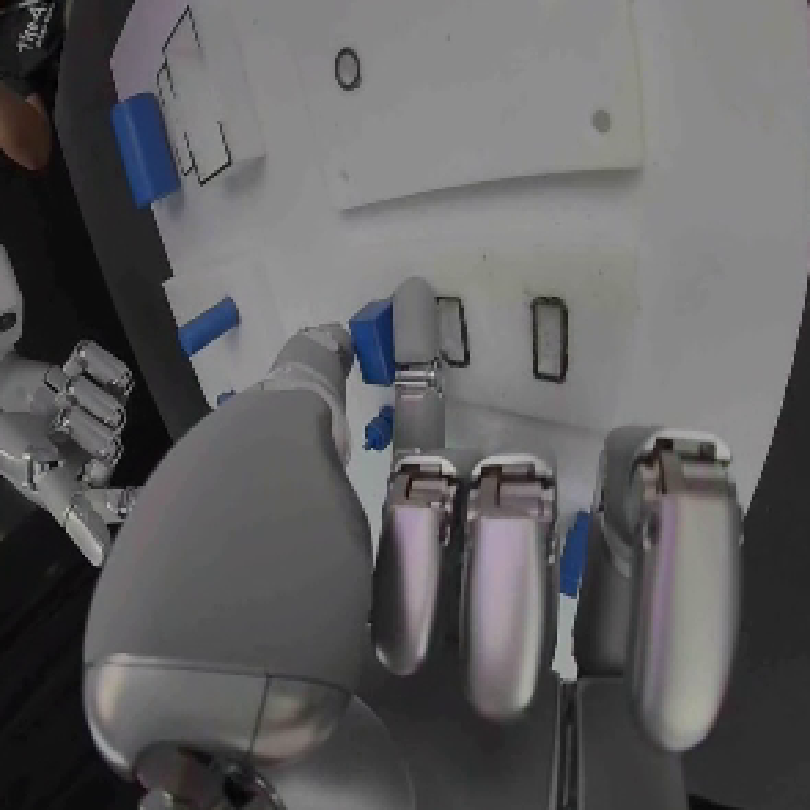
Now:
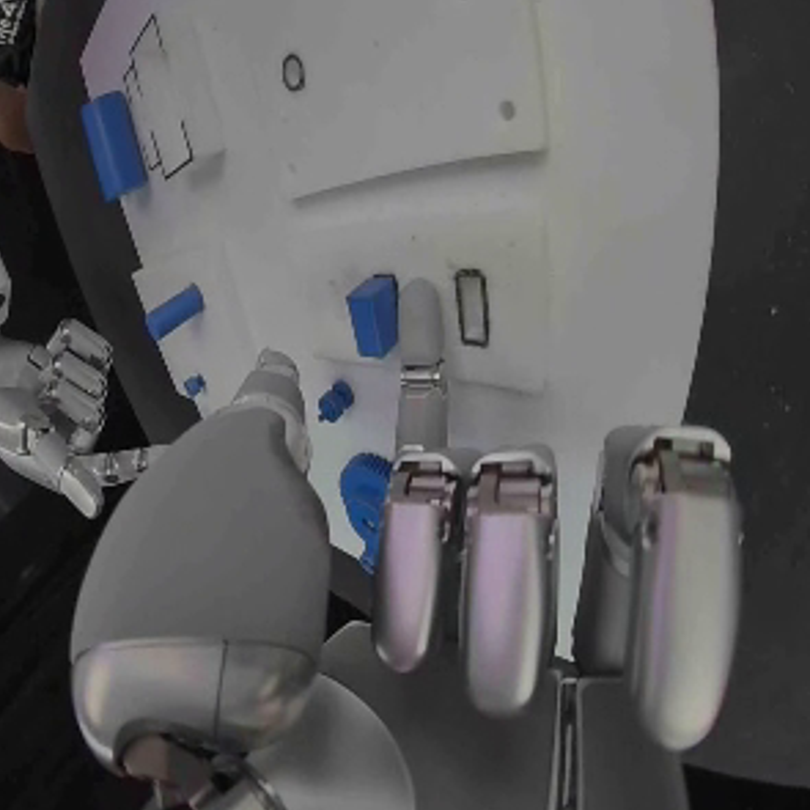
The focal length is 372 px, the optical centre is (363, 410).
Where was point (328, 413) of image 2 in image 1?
[374, 441]
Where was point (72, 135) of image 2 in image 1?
[102, 140]
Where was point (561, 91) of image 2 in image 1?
[656, 104]
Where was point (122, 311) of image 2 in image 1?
[152, 322]
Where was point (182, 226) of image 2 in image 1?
[217, 235]
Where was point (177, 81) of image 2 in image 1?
[214, 78]
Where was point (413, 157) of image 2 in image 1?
[489, 168]
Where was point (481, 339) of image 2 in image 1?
[557, 373]
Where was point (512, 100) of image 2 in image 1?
[607, 110]
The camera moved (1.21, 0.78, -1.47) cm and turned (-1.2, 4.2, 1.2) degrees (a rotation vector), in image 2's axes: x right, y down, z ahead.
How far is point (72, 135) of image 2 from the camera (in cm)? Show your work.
In image 1: (102, 140)
Lens distortion: too large to triangulate
Estimated depth ≈ 28.9 cm
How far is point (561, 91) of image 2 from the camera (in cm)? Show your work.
In image 1: (656, 104)
Lens distortion: too large to triangulate
Estimated depth ≈ 8.4 cm
